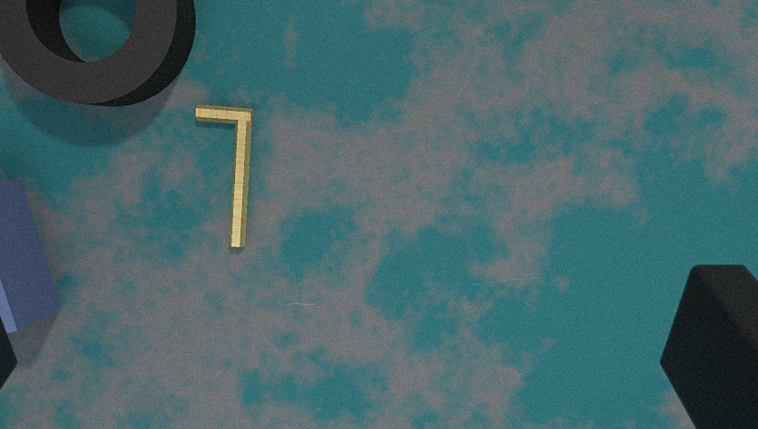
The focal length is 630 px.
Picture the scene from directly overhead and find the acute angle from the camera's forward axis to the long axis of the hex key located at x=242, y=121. 2°
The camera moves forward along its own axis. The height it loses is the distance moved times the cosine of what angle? 7°
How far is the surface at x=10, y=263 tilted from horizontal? 90°
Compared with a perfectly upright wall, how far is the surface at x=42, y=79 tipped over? 90°
